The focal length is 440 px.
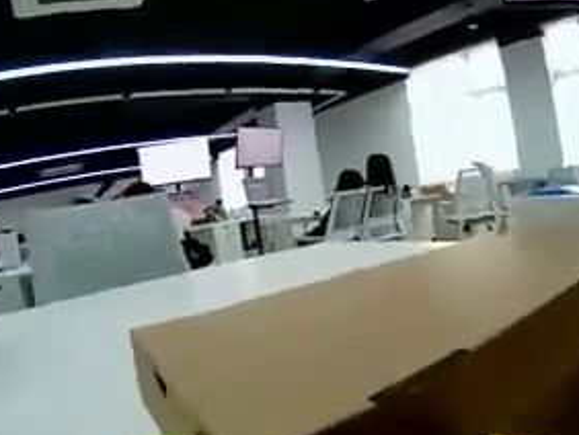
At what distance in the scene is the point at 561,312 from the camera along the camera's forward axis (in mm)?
156

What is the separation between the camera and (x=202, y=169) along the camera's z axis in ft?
11.950

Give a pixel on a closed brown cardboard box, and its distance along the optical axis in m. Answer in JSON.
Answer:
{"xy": [401, 415], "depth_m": 0.105}

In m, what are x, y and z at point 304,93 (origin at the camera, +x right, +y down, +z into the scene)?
(0.210, -1.876, 6.343)

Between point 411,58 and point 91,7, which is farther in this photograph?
point 411,58

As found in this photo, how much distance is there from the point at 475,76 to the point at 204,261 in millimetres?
4196

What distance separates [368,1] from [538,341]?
14.169 ft

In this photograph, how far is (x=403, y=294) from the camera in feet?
0.656

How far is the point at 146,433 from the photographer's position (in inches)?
10.78

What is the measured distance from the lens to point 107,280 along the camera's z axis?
1.118 metres

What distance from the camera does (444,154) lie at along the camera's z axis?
5418 millimetres

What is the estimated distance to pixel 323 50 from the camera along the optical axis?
4.961 meters

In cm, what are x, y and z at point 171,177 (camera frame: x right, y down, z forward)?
(-100.0, -34.7, 356.3)

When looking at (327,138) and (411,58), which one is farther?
(327,138)

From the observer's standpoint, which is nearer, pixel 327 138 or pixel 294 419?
pixel 294 419

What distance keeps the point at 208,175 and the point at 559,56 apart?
4031 millimetres

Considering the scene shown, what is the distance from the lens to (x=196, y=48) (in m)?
4.180

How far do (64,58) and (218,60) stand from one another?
1611 mm
